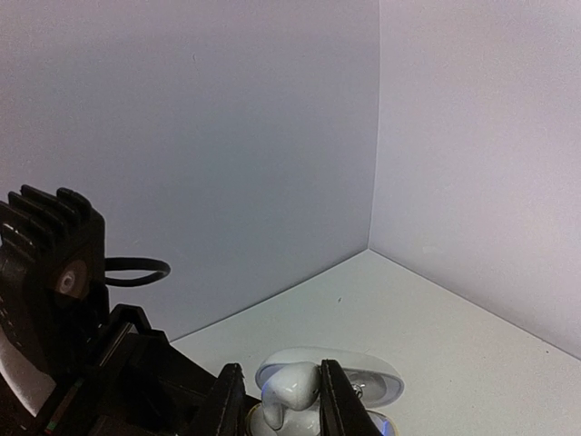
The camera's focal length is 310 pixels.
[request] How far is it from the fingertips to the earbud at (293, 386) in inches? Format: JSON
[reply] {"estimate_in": 0.2}
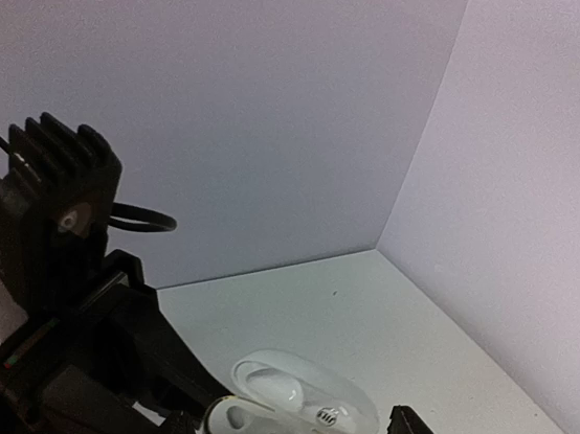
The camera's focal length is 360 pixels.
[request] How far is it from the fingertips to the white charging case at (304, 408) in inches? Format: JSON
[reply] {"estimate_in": 0.8}
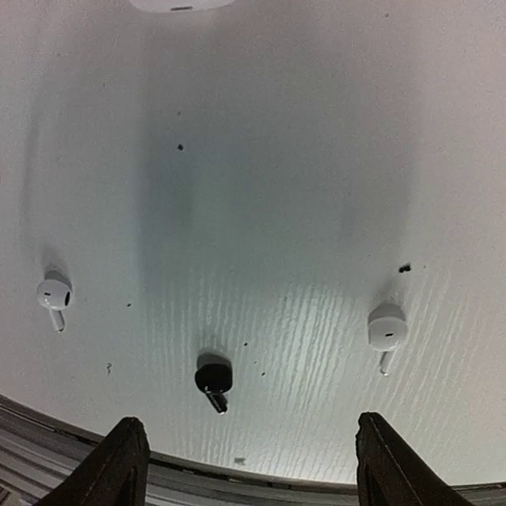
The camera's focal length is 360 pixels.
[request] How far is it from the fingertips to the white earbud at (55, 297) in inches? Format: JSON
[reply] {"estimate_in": 4.8}
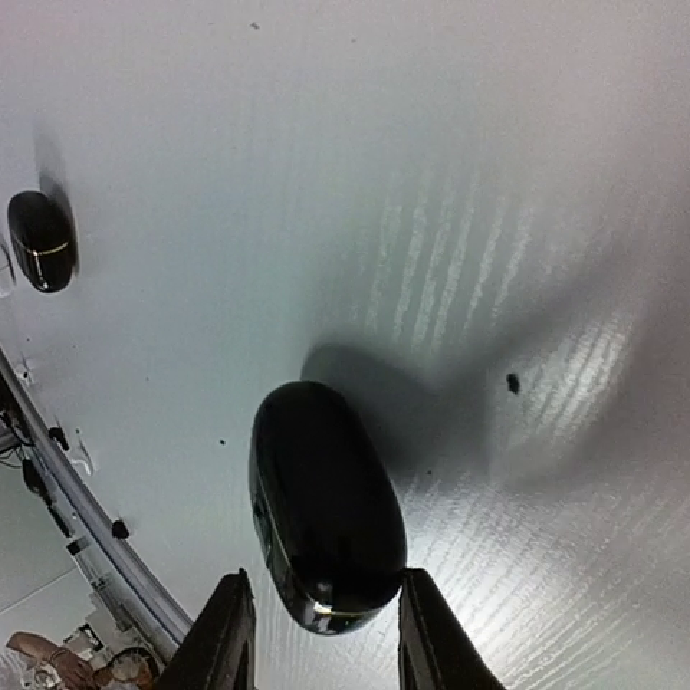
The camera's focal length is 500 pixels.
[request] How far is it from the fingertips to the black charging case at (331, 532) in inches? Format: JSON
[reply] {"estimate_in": 0.9}
